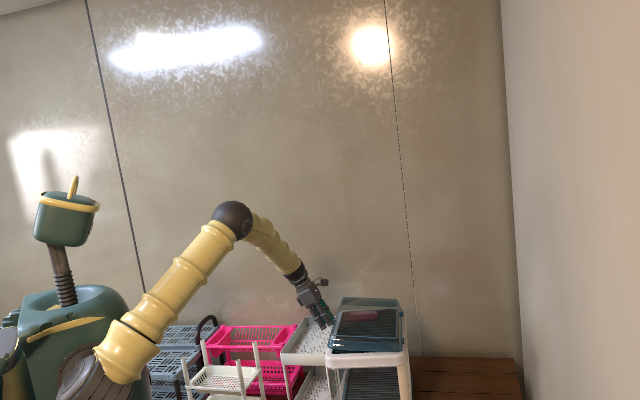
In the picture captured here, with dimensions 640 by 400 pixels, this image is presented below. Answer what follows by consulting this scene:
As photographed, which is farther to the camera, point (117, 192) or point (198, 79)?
point (117, 192)

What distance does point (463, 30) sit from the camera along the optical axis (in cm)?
180.6

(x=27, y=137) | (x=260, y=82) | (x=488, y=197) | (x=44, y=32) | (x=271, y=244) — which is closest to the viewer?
(x=271, y=244)

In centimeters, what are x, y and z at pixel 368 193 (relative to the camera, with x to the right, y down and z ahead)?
(20.8, -2.8, 203.2)

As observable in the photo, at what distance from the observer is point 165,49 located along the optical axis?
7.066 feet

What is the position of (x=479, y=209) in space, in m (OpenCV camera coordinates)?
(0.647, 0.039, 1.921)

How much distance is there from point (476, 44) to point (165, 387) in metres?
2.04

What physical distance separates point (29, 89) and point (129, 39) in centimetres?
65.1

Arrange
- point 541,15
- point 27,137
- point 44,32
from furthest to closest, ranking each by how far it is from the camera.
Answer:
point 27,137
point 44,32
point 541,15

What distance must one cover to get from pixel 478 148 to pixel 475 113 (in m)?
0.14

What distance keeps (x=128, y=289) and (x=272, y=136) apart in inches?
45.55

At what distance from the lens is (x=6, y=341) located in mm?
1166

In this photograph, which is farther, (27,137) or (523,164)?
(27,137)

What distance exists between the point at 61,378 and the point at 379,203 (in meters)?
1.32

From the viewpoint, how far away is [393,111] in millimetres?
1936

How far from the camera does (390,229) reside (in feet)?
6.68

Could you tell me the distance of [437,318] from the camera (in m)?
2.06

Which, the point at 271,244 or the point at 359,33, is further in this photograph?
the point at 359,33

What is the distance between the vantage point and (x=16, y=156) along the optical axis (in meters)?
2.51

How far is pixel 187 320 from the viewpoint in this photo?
2418mm

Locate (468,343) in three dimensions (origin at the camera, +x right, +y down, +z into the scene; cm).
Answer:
(64.1, 62.0, 204.4)

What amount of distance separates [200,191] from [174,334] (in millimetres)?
727

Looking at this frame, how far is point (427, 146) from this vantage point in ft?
6.32
